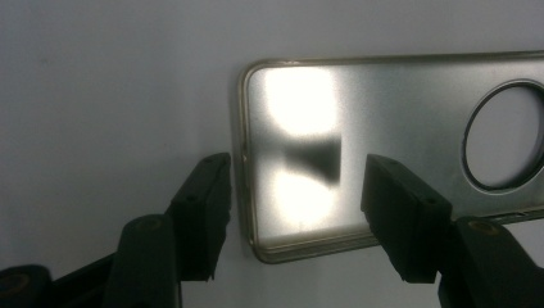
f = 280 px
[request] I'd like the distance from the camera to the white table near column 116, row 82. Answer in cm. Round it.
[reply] 10 cm
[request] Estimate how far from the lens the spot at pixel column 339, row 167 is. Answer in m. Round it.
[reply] 0.12 m
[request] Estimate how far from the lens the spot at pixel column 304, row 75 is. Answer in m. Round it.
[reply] 0.11 m
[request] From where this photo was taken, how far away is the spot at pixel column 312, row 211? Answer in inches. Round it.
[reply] 5 in
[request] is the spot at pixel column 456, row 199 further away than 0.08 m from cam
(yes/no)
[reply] Yes
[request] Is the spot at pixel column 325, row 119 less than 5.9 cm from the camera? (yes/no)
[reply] No
